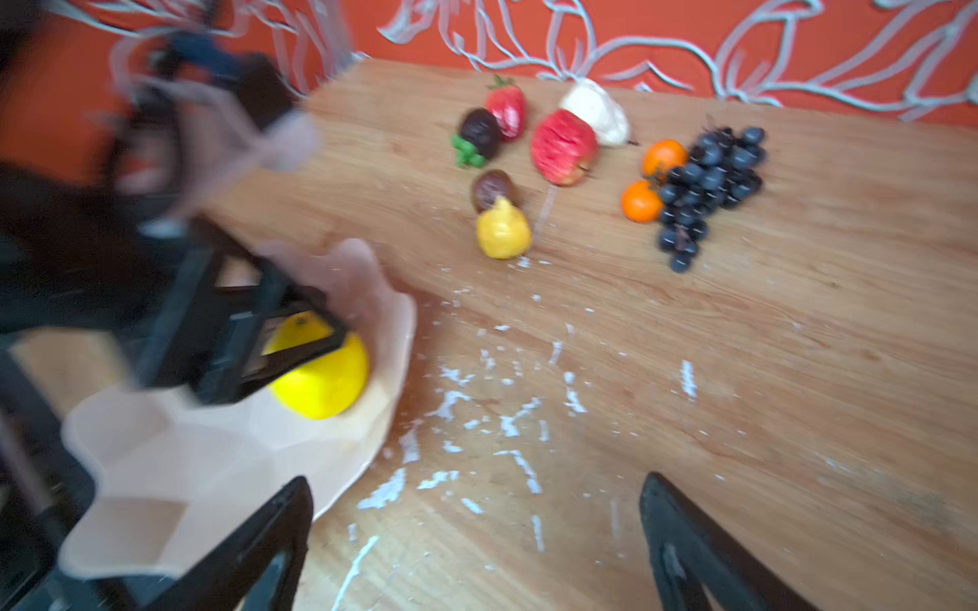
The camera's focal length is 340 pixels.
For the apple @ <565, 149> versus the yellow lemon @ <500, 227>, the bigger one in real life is the apple.
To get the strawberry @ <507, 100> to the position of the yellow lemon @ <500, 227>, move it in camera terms 1.9 centimetres left, 18.7 centimetres down and 13.6 centimetres back.
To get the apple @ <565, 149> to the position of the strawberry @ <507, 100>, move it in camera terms 5.6 centimetres left, 9.9 centimetres up and 9.1 centimetres forward.
